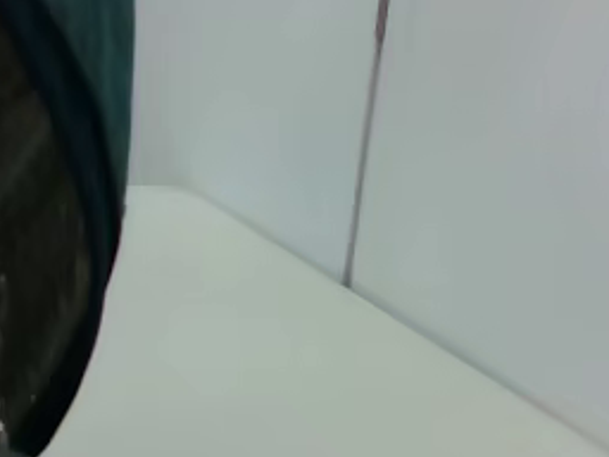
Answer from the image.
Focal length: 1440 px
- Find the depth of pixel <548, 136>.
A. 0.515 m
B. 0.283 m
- A
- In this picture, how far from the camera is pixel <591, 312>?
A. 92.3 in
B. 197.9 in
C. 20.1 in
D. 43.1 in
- C
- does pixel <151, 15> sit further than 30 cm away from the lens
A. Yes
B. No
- A
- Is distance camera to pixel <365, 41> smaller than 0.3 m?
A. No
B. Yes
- A
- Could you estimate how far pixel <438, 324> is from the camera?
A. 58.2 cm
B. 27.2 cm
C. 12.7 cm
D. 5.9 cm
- A
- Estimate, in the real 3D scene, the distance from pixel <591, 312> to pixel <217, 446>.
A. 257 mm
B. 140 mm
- B
